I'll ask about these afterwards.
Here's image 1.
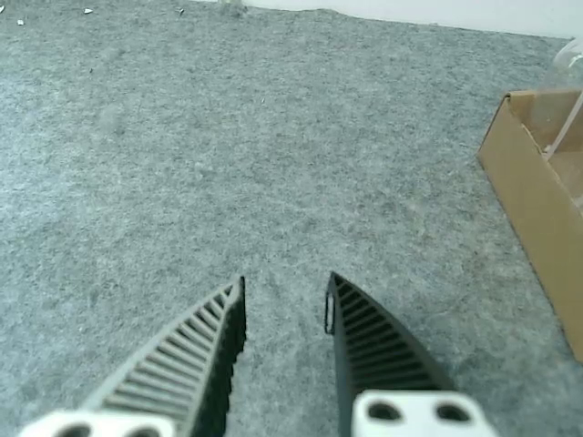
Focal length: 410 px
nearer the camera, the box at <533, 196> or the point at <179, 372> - The point at <179, 372>.
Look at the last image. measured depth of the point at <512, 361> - 8.7 in.
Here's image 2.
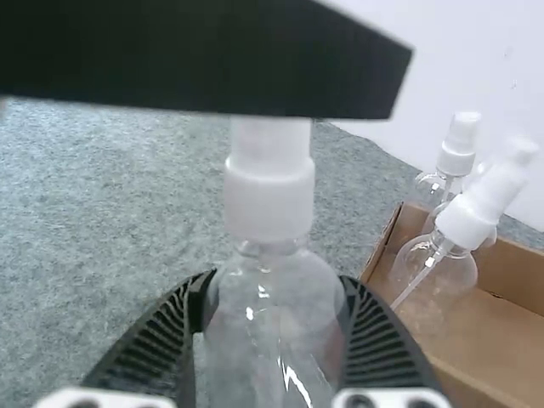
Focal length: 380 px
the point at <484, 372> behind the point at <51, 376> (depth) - 1.9 in.
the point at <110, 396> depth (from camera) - 2.8 in.
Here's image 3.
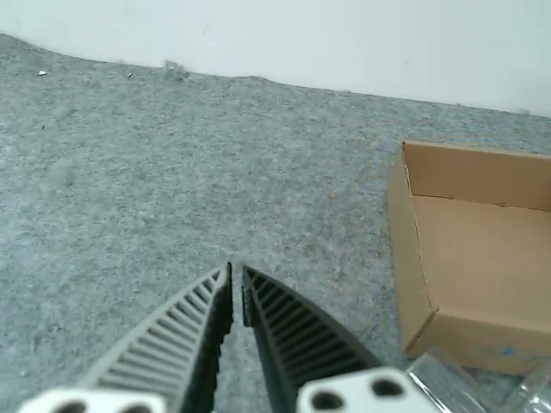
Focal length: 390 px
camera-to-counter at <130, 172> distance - 16.2 in.
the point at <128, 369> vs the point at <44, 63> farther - The point at <44, 63>.
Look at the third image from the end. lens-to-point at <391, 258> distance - 10.3 in.
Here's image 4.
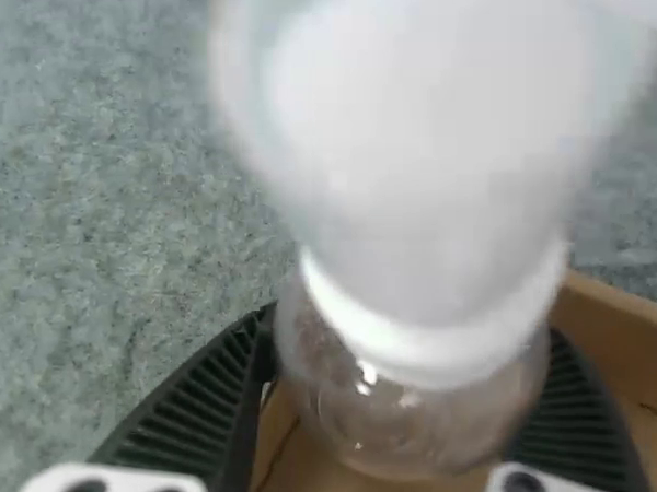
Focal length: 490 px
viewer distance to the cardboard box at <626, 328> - 5.2 in.
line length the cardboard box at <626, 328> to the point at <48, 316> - 7.0 in.
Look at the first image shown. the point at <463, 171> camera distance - 12.1 in.
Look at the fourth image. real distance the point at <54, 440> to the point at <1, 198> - 3.7 in.
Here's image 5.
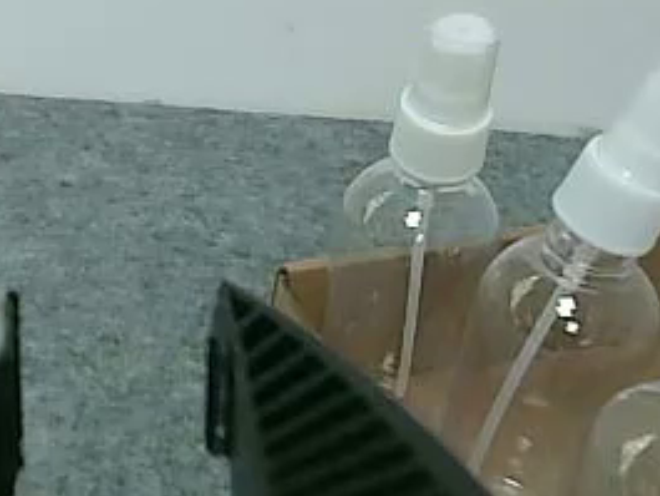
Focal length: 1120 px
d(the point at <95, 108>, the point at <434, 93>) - 12.4 in.
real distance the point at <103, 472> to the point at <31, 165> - 7.7 in.
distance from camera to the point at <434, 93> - 12.5 in.
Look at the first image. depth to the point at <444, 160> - 12.2 in.
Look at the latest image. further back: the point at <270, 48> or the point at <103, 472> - The point at <270, 48>.
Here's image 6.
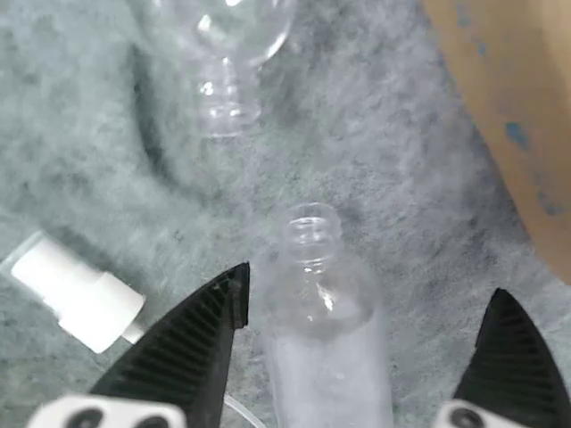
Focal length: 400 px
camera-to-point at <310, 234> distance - 5.7 in.
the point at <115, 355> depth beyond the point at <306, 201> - 0.9 in.
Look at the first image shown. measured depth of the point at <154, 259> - 10.4 in.
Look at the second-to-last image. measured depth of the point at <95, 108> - 23.3 in.
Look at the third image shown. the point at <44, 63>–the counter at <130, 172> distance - 11.1 in.
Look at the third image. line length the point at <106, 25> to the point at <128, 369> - 23.6 in.
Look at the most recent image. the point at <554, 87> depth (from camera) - 3.0 in.
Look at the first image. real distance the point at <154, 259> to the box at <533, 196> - 9.5 in.
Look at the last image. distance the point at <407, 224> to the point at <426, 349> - 2.4 in.
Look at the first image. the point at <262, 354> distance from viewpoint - 8.8 in.
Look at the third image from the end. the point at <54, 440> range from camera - 6.0 in.
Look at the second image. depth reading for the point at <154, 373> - 3.2 in.
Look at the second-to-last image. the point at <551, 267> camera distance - 12.1 in.
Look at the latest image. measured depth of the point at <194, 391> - 3.4 in.
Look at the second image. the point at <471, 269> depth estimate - 7.7 in.
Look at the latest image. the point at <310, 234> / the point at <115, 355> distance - 3.7 in.
